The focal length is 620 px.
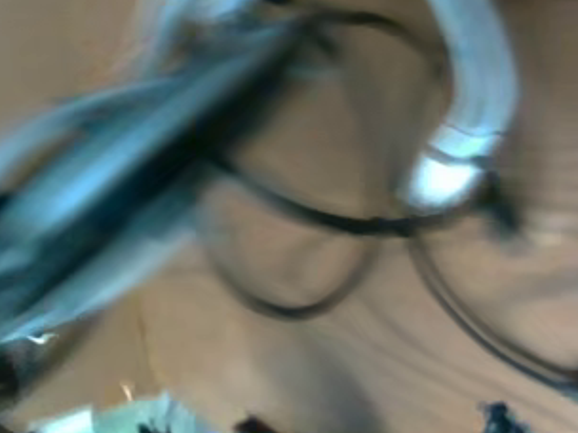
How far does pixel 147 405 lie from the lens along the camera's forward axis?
95.1cm

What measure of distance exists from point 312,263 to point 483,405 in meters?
0.165

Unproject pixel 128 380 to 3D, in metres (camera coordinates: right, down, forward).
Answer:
(-0.244, 0.251, 0.934)

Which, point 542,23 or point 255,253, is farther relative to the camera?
point 255,253

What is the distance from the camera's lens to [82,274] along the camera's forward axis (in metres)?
0.156

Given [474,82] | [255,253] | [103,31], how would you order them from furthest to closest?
1. [103,31]
2. [255,253]
3. [474,82]

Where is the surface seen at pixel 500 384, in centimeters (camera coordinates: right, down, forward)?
(10.6, 8.4, 29.9)

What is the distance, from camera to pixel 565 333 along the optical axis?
0.258 m

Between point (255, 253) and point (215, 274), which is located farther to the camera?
point (215, 274)

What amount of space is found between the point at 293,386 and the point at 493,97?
1.064 ft

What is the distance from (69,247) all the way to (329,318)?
301 mm

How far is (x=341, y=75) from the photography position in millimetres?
363

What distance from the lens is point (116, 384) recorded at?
0.926 m

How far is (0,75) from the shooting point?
0.827 metres

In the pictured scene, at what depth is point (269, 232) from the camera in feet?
1.612

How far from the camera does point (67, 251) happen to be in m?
0.152

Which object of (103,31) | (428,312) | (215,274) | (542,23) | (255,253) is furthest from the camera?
(103,31)

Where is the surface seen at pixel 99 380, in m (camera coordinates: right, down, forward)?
(-0.281, 0.245, 0.914)

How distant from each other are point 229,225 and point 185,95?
40.0 cm

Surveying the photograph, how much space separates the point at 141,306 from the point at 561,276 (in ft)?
2.489

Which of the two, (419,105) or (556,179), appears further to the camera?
(419,105)

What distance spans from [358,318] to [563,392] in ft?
0.519

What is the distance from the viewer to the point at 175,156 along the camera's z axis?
6.31 inches
